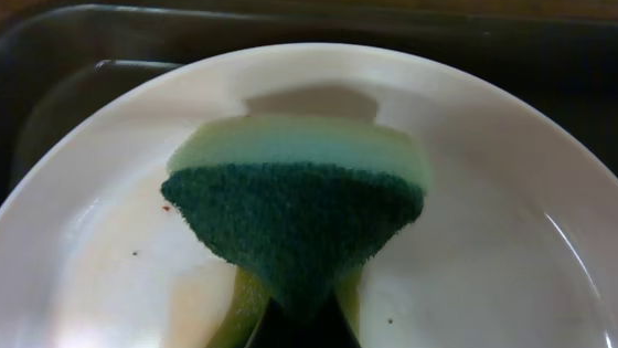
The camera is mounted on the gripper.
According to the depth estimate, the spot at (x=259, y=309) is four inches from the camera.
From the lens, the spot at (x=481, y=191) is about four inches away.
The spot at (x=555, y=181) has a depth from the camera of four inches.
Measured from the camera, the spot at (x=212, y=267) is four inches away.
